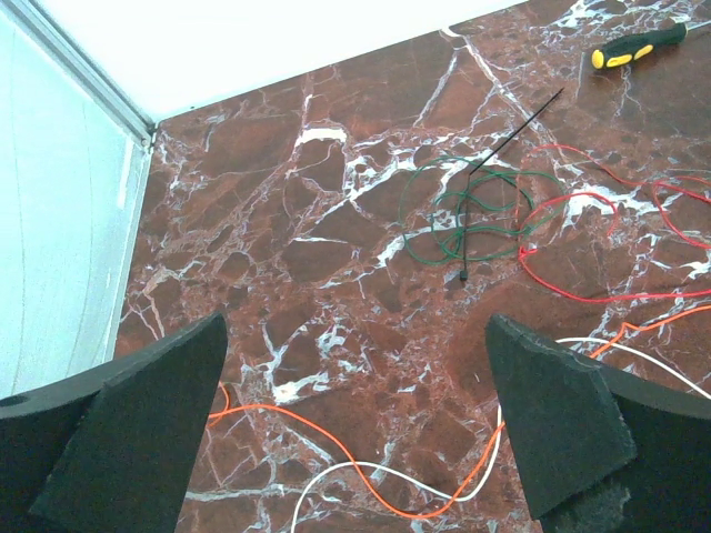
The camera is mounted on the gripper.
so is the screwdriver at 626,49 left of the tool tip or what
nope
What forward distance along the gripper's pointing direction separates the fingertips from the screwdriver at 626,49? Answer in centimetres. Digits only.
33.3
